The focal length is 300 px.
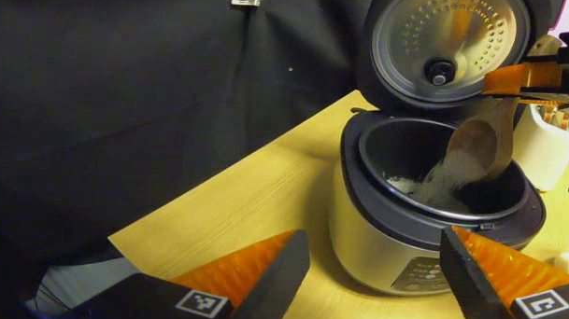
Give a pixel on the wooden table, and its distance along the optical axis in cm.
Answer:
(263, 206), 42.6 cm

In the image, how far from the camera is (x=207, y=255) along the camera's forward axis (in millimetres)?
345

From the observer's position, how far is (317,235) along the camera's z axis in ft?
1.277

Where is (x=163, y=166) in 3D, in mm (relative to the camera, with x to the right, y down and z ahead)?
(-375, 42, 874)

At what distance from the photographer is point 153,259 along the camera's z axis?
323mm

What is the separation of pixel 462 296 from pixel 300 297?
0.803 feet

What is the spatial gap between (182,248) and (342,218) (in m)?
0.205

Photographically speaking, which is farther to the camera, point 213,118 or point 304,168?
point 213,118

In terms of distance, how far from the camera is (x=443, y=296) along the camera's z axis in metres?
0.300

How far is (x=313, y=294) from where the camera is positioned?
31.4 centimetres

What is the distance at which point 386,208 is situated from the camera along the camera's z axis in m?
0.246

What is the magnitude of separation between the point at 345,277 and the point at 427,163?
222 millimetres

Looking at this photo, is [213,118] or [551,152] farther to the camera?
[213,118]

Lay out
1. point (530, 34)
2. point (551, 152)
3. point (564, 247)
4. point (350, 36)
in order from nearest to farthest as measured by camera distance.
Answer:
point (530, 34) < point (564, 247) < point (551, 152) < point (350, 36)

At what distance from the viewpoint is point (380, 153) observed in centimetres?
37.6

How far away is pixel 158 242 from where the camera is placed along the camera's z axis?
0.346m

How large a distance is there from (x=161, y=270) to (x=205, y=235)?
85 mm

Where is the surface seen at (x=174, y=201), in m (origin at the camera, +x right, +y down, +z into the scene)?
(-0.160, 0.074, 0.406)
